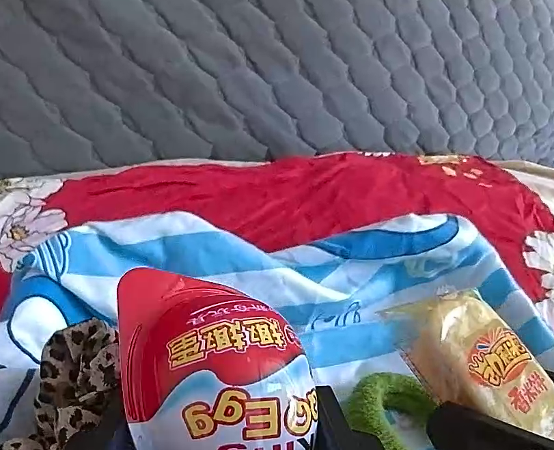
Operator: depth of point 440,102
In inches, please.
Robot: 22.4 inches.
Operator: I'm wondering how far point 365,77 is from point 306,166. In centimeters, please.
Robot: 18.5 centimeters.
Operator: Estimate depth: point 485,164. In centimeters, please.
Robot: 49.9 centimeters.
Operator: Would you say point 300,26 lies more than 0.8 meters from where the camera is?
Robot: No.
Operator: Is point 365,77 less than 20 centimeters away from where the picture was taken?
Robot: No.
